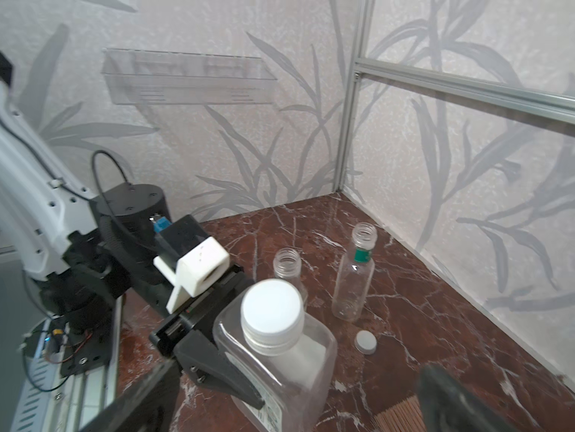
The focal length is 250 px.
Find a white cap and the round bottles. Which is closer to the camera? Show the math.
White cap: at (272, 309), depth ~ 15.6 cm
Round bottles: at (355, 282), depth ~ 47.1 cm
Comparison: 15.6 < 47.1
Closer to the camera: white cap
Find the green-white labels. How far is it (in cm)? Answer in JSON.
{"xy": [362, 255], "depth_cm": 44.3}
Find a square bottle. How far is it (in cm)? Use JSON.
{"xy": [295, 376], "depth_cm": 15.9}
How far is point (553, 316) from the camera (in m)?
0.483
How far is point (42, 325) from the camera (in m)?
0.488
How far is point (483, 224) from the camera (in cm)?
56.3
